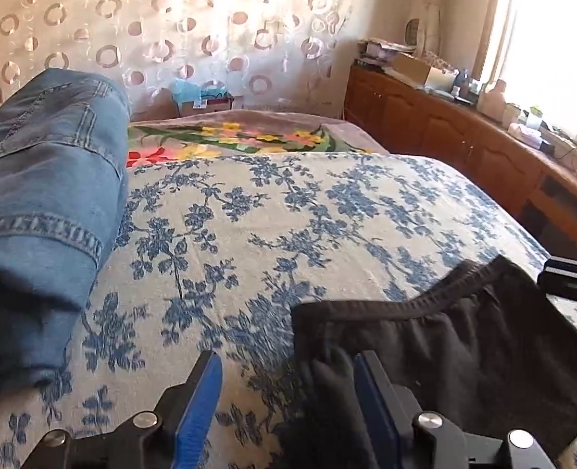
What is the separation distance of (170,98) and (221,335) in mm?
1953

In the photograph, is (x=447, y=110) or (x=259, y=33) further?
(x=259, y=33)

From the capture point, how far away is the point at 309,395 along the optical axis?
0.142m

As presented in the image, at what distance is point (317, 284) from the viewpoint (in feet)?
0.738

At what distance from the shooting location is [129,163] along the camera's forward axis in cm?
87.7

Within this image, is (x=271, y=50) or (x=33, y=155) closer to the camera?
(x=33, y=155)

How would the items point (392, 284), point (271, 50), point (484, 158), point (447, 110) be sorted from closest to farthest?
point (392, 284)
point (484, 158)
point (447, 110)
point (271, 50)

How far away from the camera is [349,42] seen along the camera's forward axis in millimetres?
1940

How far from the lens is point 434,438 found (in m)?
0.060

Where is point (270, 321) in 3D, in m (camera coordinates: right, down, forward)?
(-0.011, 0.053, 0.193)

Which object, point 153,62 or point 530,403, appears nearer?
point 530,403

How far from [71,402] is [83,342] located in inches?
1.55

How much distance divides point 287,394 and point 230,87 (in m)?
2.038

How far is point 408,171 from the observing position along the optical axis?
415 millimetres

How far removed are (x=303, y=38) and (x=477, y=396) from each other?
7.100ft

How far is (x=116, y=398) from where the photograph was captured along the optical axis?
0.442ft

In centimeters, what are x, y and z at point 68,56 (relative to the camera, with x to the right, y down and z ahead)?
(-124.9, -109.9, 133.7)

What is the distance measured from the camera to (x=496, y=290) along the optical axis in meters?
0.193

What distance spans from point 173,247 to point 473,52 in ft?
7.093

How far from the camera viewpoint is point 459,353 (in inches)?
6.40

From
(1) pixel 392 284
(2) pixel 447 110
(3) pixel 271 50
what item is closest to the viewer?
(1) pixel 392 284

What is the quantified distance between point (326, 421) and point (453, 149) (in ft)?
5.397

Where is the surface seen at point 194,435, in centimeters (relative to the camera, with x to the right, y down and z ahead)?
(-2.6, 5.5, 7.4)
